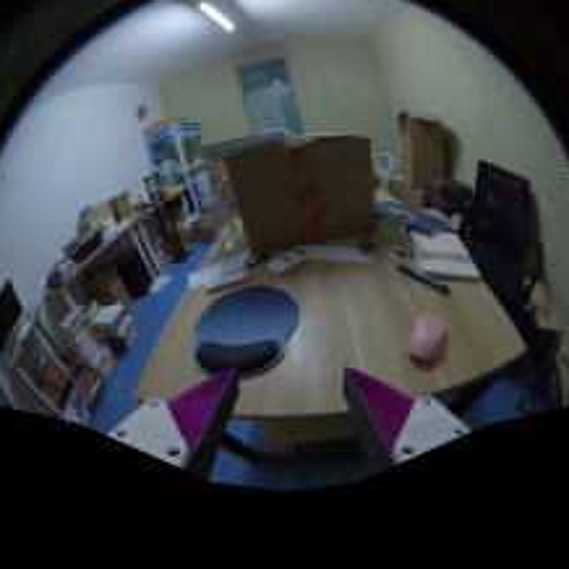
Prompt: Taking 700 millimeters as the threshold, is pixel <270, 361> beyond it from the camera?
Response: nope

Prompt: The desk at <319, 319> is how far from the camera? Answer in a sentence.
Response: From the look of it, the desk at <319, 319> is 439 millimeters from the camera.

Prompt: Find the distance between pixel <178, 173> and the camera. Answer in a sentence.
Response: The distance between the lens and pixel <178, 173> is 2995 millimeters.

